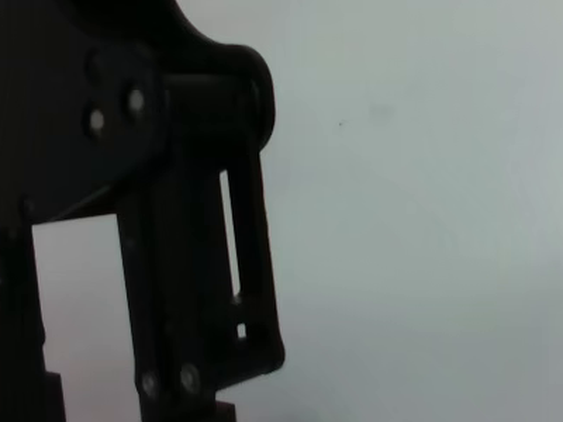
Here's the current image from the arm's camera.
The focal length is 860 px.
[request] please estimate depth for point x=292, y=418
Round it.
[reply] 24 cm
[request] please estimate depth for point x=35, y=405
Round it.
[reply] 16 cm
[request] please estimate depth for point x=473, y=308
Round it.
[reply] 25 cm
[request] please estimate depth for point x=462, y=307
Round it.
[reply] 25 cm
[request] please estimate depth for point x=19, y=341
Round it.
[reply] 16 cm
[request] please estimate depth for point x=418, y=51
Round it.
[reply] 30 cm
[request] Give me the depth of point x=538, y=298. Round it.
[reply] 25 cm
